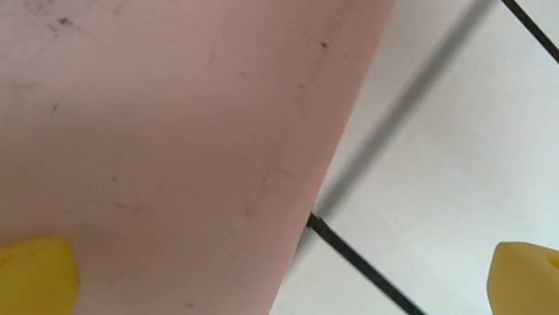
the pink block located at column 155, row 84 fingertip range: 4 cm
